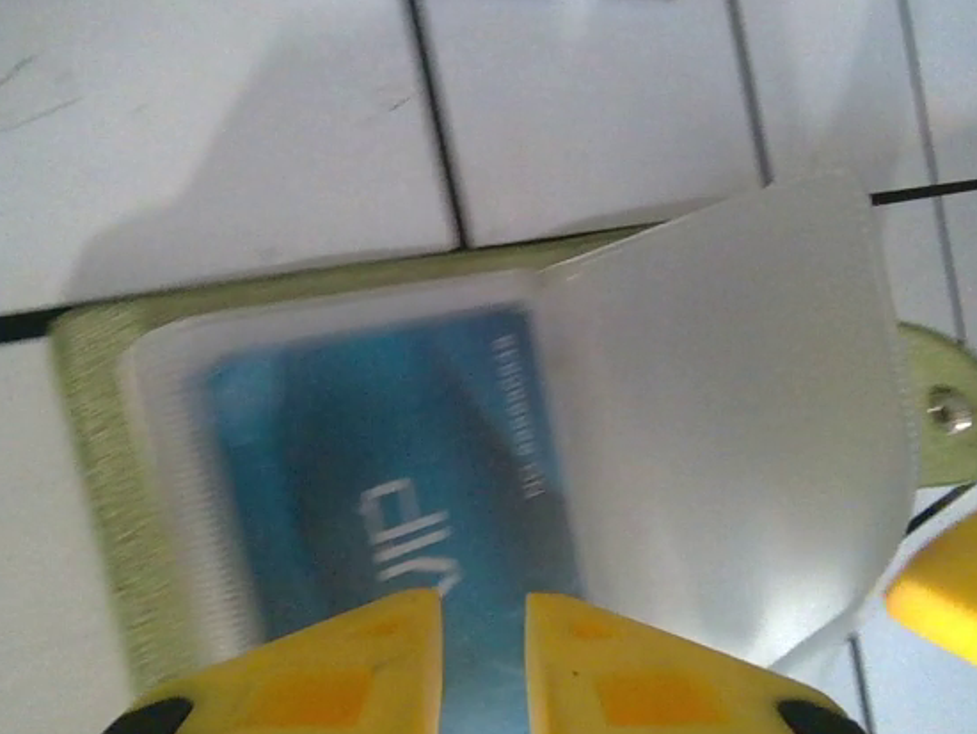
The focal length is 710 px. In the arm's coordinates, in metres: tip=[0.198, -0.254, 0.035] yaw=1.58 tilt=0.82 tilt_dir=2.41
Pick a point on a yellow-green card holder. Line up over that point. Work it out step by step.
Yellow-green card holder: at (93, 475)
Spot straight below the gripper: (386, 593)
Offset right in the image ~ -0.045 m
Offset up in the image ~ 0.019 m
Image right, in the arm's axes = (cos(yaw), sin(yaw)) = (cos(1.58), sin(1.58)) = (-0.009, 1.000)
Image up, in the arm's axes = (-sin(yaw), cos(yaw)) = (-1.000, -0.009)
Move = offset right * image right + offset up * image up = -0.045 * (-0.009, 1.000) + 0.019 * (-1.000, -0.009) = (-0.019, -0.045) m
Target = tip + move = (0.198, -0.254) + (-0.019, -0.045) = (0.179, -0.299) m
Distance to move = sqrt((-0.019)**2 + (-0.045)**2) = 0.049 m
Already lined up (within 0.02 m)? 0.049 >= 0.02, so no
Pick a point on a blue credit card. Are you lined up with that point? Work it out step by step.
Blue credit card: at (388, 493)
Spot straight below the gripper: (386, 593)
Offset right in the image ~ -0.007 m
Offset up in the image ~ 0.017 m
Image right, in the arm's axes = (cos(yaw), sin(yaw)) = (cos(1.58), sin(1.58)) = (-0.009, 1.000)
Image up, in the arm's axes = (-sin(yaw), cos(yaw)) = (-1.000, -0.009)
Move = offset right * image right + offset up * image up = -0.007 * (-0.009, 1.000) + 0.017 * (-1.000, -0.009) = (-0.017, -0.007) m
Target = tip + move = (0.198, -0.254) + (-0.017, -0.007) = (0.181, -0.261) m
Distance to move = sqrt((-0.017)**2 + (-0.007)**2) = 0.018 m
Lined up (within 0.02 m)? 0.018 < 0.02, so yes
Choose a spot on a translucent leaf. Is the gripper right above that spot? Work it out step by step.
Translucent leaf: at (741, 439)
Spot straight below the gripper: (386, 593)
Offset right in the image ~ 0.073 m
Offset up in the image ~ 0.025 m
Image right, in the arm's axes = (cos(yaw), sin(yaw)) = (cos(1.58), sin(1.58)) = (-0.009, 1.000)
Image up, in the arm's axes = (-sin(yaw), cos(yaw)) = (-1.000, -0.009)
Move = offset right * image right + offset up * image up = 0.073 * (-0.009, 1.000) + 0.025 * (-1.000, -0.009) = (-0.026, 0.073) m
Target = tip + move = (0.198, -0.254) + (-0.026, 0.073) = (0.172, -0.181) m
Distance to move = sqrt((-0.026)**2 + 0.073**2) = 0.077 m
Lined up (within 0.02 m)? 0.077 >= 0.02, so no
